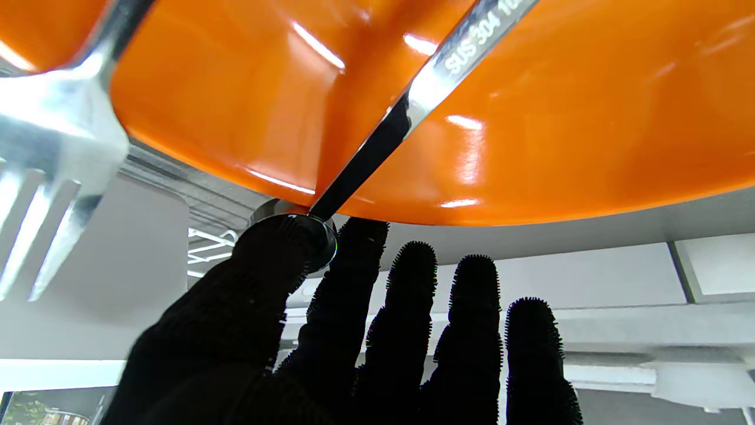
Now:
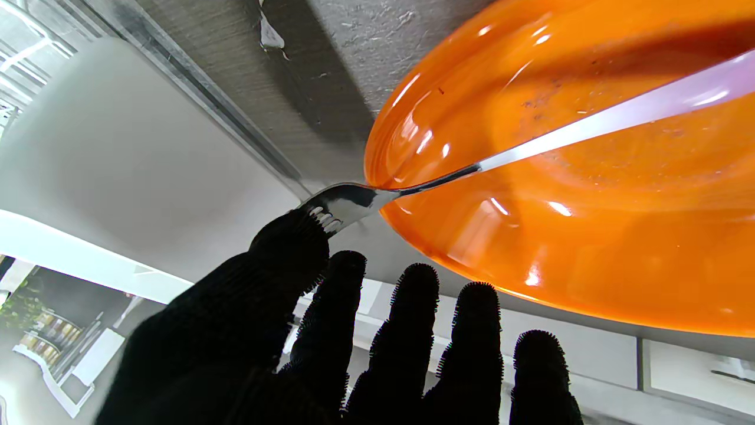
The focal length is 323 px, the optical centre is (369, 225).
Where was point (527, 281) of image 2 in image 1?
[482, 199]
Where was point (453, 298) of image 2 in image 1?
[450, 269]
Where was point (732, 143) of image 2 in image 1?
out of view
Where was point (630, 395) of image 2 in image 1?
[681, 312]
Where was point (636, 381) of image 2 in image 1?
[683, 293]
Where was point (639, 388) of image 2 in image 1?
[690, 301]
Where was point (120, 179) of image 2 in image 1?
out of view
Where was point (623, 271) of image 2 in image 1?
[621, 130]
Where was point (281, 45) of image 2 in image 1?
out of view
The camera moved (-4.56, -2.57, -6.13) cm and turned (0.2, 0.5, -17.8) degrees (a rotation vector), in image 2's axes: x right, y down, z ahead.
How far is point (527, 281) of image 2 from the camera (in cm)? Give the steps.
Same point in image 1: (482, 199)
Lens distortion: small
Corrected for the turn = (482, 199) rotated by (-0.2, -0.5, 17.8) degrees = (481, 235)
Parallax in x = 481 - 527 = -46 px
Pixels from centre = 481 - 369 = 112 px
Depth = (focal length * move right - pixels from centre * move ahead) / parallax = (323 * (-4.56) - 112 * (-6.13)) / (-46) = (-1472.88 - (-686.56)) / (-46) = -786.32 / (-46) = 17.1 cm
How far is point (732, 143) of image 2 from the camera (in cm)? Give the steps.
Same point in image 1: out of view, so can't triangulate
Depth by eye: about 10.9 cm
